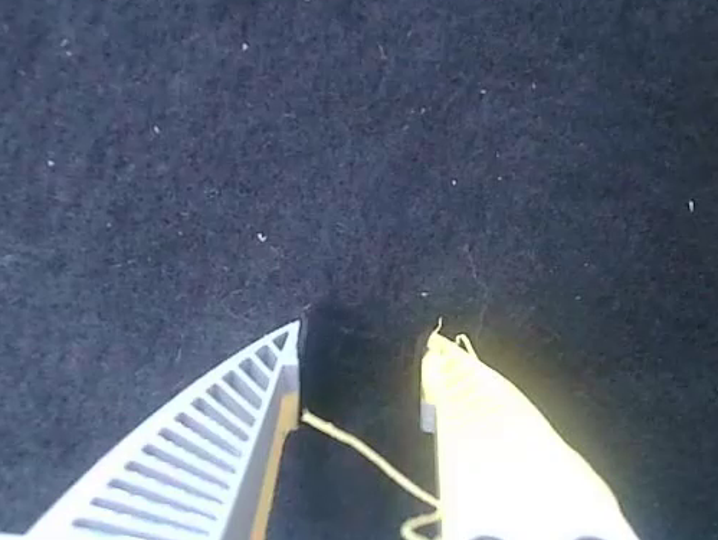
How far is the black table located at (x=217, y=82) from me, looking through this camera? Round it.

The camera is 0.14 metres from the black table located at (x=217, y=82).

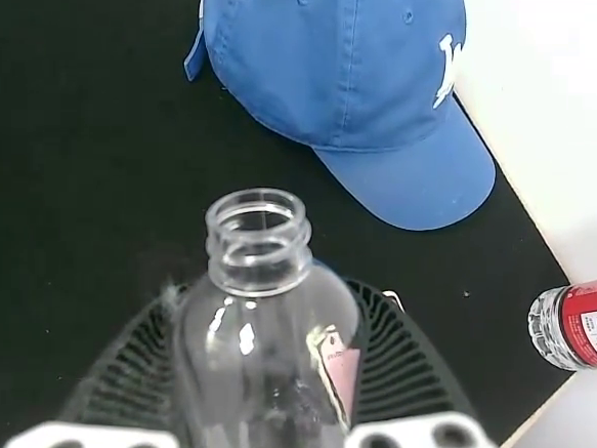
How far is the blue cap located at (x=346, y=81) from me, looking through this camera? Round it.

The camera is 0.28 metres from the blue cap located at (x=346, y=81).

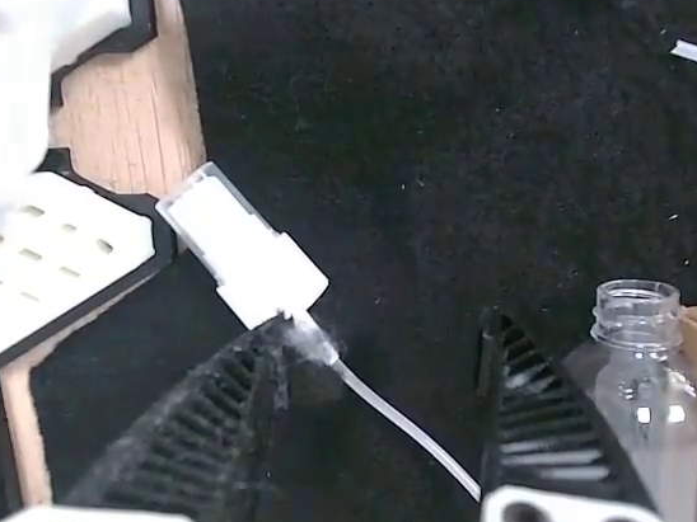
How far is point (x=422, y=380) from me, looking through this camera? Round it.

The camera is 0.17 metres from point (x=422, y=380).

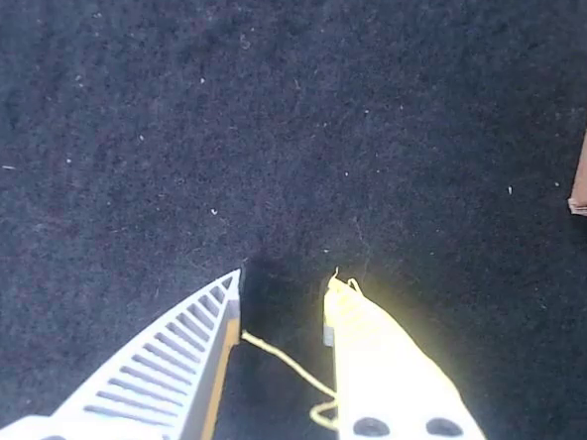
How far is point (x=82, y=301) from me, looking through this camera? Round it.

The camera is 0.13 metres from point (x=82, y=301).

